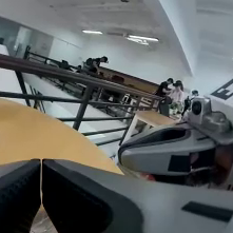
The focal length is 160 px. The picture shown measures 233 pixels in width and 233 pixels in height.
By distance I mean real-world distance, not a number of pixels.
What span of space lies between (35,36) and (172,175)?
6801 mm

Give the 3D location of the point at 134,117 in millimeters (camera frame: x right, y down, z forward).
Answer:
(228, 14, 2204)

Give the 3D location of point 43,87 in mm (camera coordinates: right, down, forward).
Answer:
(-2456, -951, 5088)

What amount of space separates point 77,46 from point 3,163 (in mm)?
7146

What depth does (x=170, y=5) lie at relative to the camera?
93.87 inches

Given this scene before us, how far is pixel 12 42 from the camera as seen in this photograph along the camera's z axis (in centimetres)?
468.9

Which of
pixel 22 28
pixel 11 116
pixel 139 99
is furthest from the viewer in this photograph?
pixel 22 28

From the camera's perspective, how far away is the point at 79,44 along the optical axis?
7042 millimetres

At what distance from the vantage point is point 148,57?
21.511 feet

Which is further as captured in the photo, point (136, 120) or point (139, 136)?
point (136, 120)

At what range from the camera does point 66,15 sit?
573.9 centimetres

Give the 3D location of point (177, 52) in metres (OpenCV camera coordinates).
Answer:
(1.615, -1.503, 4.059)

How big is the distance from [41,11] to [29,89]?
3374 mm

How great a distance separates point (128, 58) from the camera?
658.6cm

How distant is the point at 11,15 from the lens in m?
4.183

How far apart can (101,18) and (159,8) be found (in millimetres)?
4472

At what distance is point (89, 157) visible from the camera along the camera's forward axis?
0.626 meters

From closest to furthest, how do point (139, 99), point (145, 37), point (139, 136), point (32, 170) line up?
point (32, 170)
point (139, 136)
point (139, 99)
point (145, 37)

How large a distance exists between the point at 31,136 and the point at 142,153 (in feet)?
1.604

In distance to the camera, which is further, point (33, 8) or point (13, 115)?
point (33, 8)

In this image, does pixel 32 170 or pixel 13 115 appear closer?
pixel 32 170

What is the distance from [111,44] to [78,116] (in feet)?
19.100

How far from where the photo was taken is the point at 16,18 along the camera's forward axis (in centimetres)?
439.0
